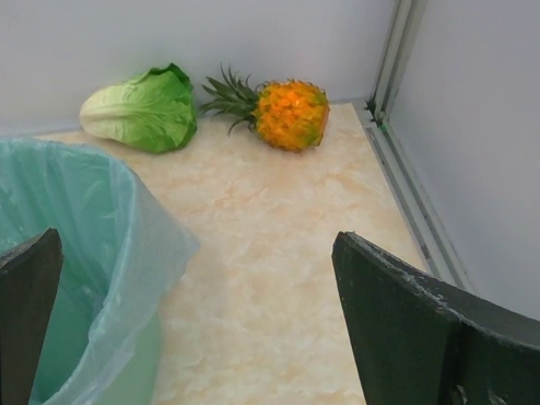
If a printed copy of the photo were rotated by 180 degrees twice, where would the lettuce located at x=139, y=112 be, left or right? Left.
Which side of the pineapple, right or left from the camera's view, can a gripper come in from sideways with no risk of bumping the lettuce? Right.
